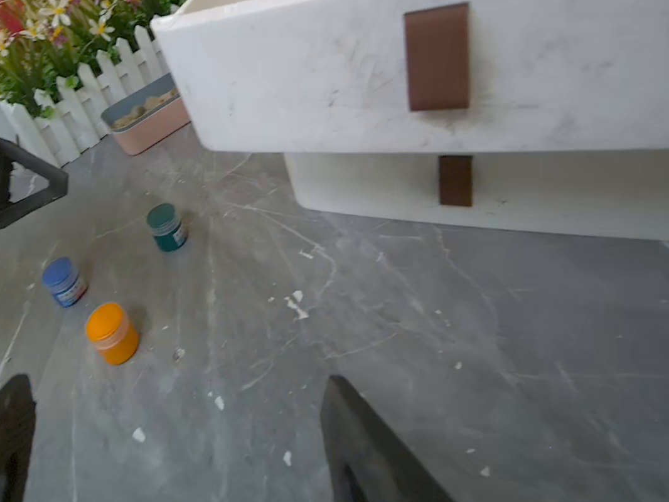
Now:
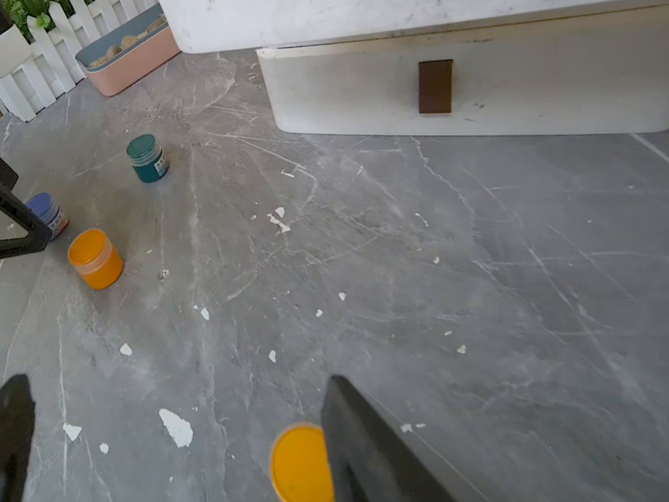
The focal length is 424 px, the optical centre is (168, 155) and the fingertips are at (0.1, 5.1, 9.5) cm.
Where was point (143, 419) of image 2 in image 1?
out of view
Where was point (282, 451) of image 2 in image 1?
out of view
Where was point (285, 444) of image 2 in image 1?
out of view
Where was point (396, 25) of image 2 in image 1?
[412, 148]
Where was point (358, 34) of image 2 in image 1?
[374, 152]
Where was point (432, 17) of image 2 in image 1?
[446, 145]
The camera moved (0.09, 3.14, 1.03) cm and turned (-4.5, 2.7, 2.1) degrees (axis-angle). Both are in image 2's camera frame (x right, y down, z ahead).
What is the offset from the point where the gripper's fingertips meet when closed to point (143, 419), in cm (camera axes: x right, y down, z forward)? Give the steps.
Same point in image 1: out of view, so can't triangulate
Estimated depth ≈ 25.1 cm
Right of the camera ≈ -1.5 cm
Down from the camera ≈ 14.6 cm
Offset = (right, down, depth) - fingertips = (-1.5, 14.6, 25.1) - (0.1, 5.1, 9.5) = (-1.6, 9.5, 15.6) cm
Between the fingers? no
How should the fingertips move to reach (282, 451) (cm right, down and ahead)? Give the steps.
Same point in image 1: out of view, so can't triangulate
Estimated depth ≈ 18.8 cm
Right of the camera ≈ 5.1 cm
Down from the camera ≈ 12.3 cm
Offset = (right, down, depth) - fingertips = (5.1, 12.3, 18.8) - (0.1, 5.1, 9.5) = (5.0, 7.2, 9.3) cm
Between the fingers? no
